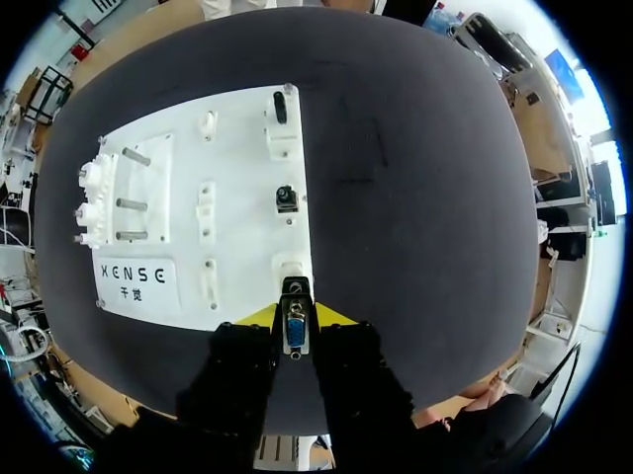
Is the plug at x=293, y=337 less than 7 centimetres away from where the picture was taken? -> no
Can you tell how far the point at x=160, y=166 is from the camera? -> approximately 17.5 centimetres
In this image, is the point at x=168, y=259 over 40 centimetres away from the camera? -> no
